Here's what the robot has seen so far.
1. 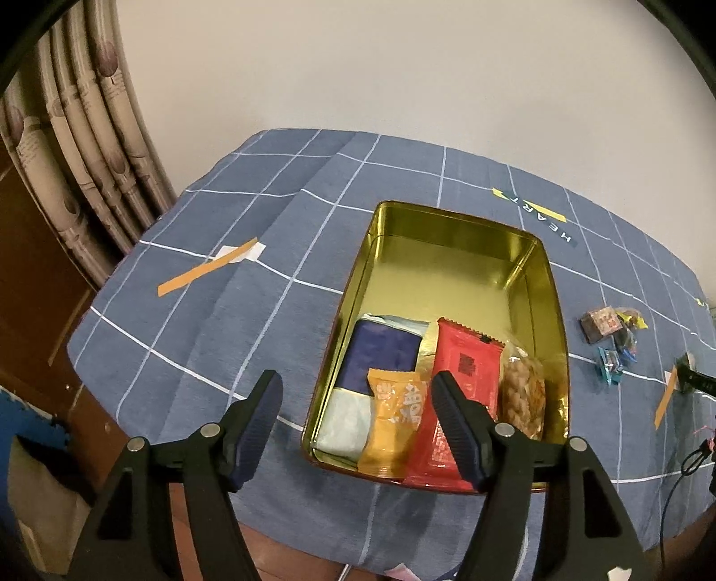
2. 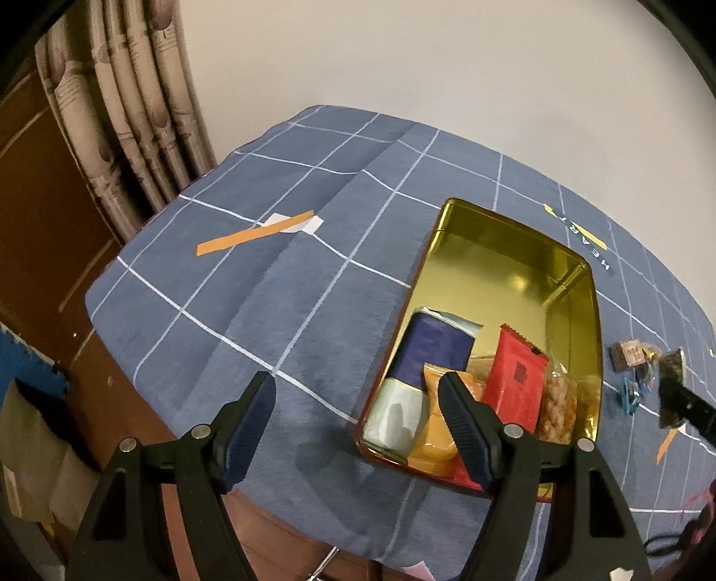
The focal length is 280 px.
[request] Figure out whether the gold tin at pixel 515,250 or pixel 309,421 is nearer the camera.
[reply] Of pixel 309,421 and the gold tin at pixel 515,250, nearest the camera position is pixel 309,421.
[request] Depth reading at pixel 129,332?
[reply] Relative to the camera, pixel 129,332 sits at a depth of 212 millimetres.
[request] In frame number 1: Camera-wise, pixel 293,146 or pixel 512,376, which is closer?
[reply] From the camera's viewpoint, the closer of pixel 293,146 and pixel 512,376 is pixel 512,376.
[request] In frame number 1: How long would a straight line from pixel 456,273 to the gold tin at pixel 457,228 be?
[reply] The 3D distance between pixel 456,273 and the gold tin at pixel 457,228 comes to 47 millimetres.
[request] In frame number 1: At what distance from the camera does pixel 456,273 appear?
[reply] From where the picture was taken, pixel 456,273 is about 269 millimetres away.
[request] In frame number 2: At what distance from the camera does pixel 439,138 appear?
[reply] The distance between the camera and pixel 439,138 comes out to 417 millimetres.
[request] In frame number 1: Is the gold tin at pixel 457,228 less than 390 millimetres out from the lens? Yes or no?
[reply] yes
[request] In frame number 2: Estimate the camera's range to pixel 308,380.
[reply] Pixel 308,380 has a depth from the camera of 195 millimetres.
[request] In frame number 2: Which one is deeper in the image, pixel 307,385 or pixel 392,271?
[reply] When pixel 392,271 and pixel 307,385 are compared by camera distance, the farther is pixel 392,271.
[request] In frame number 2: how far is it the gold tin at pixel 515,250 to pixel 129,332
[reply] A string stretched from the gold tin at pixel 515,250 to pixel 129,332 would measure 417 millimetres.
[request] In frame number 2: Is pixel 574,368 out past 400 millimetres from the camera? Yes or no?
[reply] no
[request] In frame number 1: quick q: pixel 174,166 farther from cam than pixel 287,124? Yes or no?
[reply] yes
